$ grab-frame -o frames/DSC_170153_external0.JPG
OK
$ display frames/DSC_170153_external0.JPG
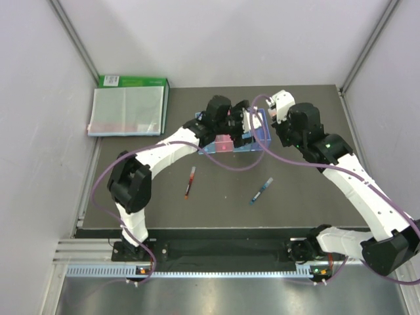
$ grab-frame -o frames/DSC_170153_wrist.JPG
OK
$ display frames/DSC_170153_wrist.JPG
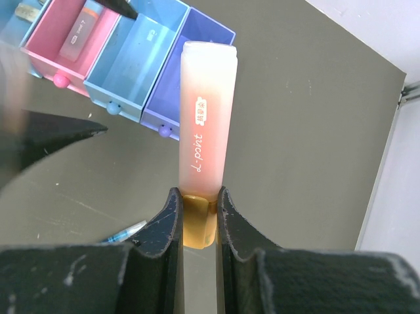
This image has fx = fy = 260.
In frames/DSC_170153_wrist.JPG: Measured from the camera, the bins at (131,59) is 39.3 centimetres away.
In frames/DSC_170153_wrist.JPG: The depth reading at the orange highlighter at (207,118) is 11.2 centimetres.
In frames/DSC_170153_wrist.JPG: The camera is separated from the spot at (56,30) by 33.7 centimetres.
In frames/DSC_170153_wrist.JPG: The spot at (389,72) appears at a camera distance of 55.5 centimetres.
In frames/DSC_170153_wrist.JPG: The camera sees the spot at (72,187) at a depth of 35.7 centimetres.
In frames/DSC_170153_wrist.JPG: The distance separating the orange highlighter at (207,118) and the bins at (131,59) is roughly 33.5 centimetres.
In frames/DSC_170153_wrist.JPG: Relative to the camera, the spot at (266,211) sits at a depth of 43.7 centimetres.
